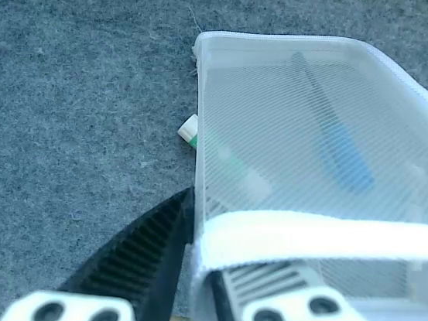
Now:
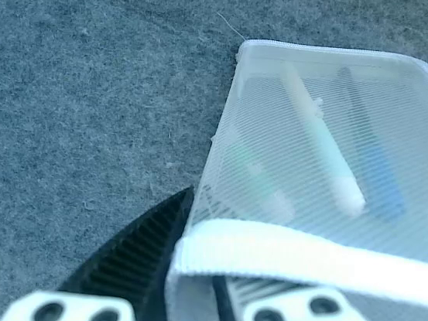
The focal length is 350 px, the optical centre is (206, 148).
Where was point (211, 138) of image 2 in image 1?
[180, 132]
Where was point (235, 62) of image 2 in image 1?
[192, 54]
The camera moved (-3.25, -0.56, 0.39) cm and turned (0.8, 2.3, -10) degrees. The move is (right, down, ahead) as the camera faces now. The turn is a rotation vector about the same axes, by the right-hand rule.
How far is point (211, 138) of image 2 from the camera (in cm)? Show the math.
Match in image 1: (180, 132)
Lens distortion: small
Without the rotation = (180, 132) rotated by (-0.8, -2.3, 10) degrees = (169, 131)
Disparity in x = 169 - 211 = -42 px
Pixels from centre = 169 - 206 = -37 px
Depth = (focal length * move right - pixels from centre * move ahead) / disparity = (350 * (-3.25) - (-37) * 0.39) / (-42) = (-1137.5 - (-14.43)) / (-42) = -1123.07 / (-42) = 26.7 cm
